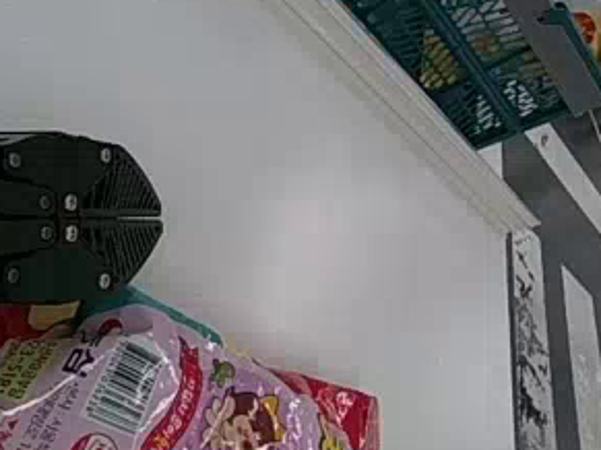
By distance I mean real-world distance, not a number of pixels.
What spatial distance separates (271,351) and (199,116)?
153mm

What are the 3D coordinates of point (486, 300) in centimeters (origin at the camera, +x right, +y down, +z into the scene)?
(19.9, 8.1, 48.3)

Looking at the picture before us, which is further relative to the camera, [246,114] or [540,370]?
[540,370]

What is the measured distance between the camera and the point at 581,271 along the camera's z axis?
10.804 ft

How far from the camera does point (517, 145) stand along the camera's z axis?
3.026 metres

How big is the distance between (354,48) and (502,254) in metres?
0.316

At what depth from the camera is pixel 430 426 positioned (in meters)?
0.362

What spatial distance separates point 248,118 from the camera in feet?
1.019

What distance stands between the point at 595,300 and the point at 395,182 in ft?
12.005

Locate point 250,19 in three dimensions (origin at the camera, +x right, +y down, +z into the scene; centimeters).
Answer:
(-3.8, -15.7, 33.6)

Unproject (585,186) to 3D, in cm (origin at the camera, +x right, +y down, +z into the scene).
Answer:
(258.9, -35.0, 404.7)

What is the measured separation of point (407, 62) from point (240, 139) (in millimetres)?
246

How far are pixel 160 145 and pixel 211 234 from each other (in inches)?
2.34

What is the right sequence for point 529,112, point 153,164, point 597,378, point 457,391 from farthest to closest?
point 597,378 → point 529,112 → point 457,391 → point 153,164

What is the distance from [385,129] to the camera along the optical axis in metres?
0.429

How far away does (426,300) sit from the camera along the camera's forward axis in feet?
1.327

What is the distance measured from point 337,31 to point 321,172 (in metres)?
0.123

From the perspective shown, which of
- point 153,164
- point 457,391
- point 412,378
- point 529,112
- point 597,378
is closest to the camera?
point 153,164

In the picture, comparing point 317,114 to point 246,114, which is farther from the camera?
point 317,114

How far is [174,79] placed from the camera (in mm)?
276

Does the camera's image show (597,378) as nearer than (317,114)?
No

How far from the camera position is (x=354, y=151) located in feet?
1.264

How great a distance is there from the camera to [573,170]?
12.793ft
